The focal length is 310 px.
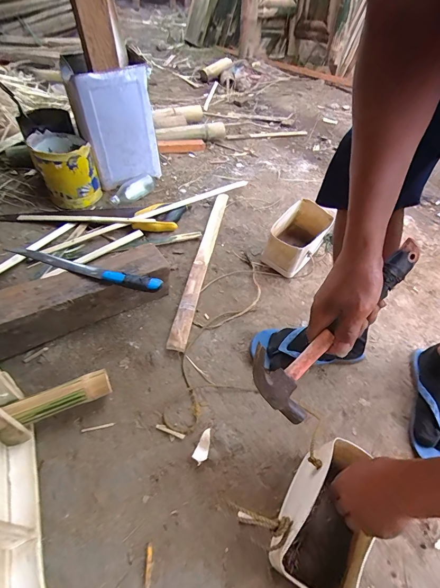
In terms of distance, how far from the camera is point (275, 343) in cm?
71.7

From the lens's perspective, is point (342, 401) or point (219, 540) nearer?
point (219, 540)

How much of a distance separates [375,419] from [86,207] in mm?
1008

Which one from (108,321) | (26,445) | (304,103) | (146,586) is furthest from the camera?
(304,103)

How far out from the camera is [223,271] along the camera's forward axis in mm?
878

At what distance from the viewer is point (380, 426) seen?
25.07 inches

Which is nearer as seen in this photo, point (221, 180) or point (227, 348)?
point (227, 348)

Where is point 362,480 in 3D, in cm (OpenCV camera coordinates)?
(17.7, 23.1, 39.1)

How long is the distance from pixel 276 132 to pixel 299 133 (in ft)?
0.397

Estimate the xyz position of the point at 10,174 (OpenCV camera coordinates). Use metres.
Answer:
(-0.753, -0.429, 1.133)

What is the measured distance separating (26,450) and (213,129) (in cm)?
147.5

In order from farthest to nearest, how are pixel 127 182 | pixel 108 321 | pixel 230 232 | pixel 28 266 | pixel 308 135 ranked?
pixel 308 135
pixel 127 182
pixel 230 232
pixel 28 266
pixel 108 321

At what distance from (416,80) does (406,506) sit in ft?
1.464

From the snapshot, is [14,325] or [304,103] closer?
[14,325]

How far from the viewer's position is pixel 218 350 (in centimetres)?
71.9

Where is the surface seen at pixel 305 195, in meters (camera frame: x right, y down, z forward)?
(0.321, -0.370, 1.182)

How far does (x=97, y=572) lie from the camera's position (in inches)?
18.74

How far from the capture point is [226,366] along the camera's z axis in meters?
0.688

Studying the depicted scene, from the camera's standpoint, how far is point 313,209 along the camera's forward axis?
90.8cm

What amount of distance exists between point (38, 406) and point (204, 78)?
2.572 meters

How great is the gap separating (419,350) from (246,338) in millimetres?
424

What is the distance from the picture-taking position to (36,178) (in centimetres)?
113.2

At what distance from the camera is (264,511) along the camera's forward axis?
54.3 centimetres
